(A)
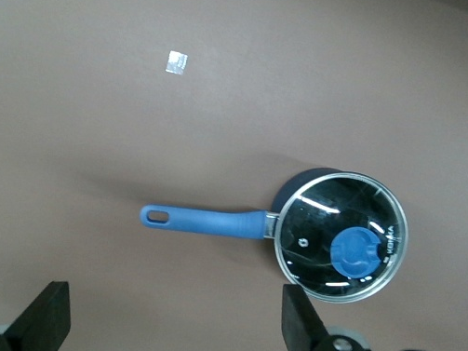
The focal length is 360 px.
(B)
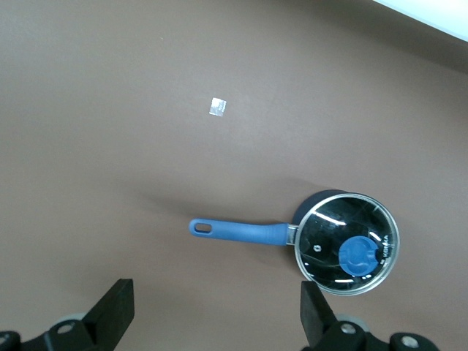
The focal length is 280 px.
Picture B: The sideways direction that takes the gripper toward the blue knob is right.
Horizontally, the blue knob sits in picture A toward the right.
